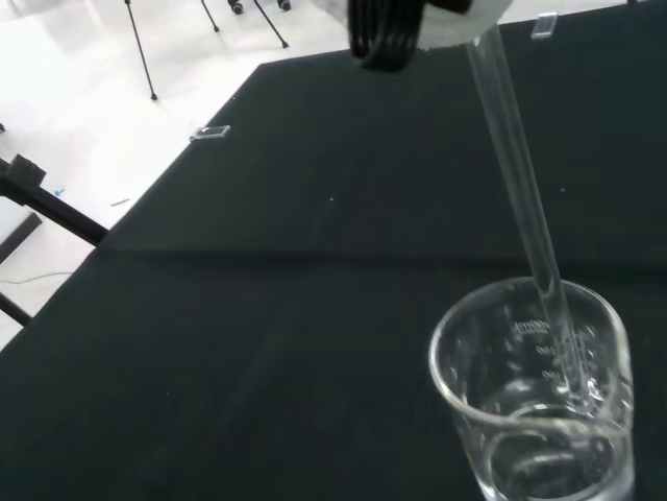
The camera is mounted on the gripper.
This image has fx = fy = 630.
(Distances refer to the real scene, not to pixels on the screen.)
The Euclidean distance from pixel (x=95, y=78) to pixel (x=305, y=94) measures 3.13 metres.
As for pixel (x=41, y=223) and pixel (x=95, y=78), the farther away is pixel (x=95, y=78).
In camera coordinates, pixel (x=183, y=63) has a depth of 3.15 metres.
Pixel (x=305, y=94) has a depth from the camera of 0.68 metres.
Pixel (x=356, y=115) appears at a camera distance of 0.61 metres.
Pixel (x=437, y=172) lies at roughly 0.50 metres from the camera.
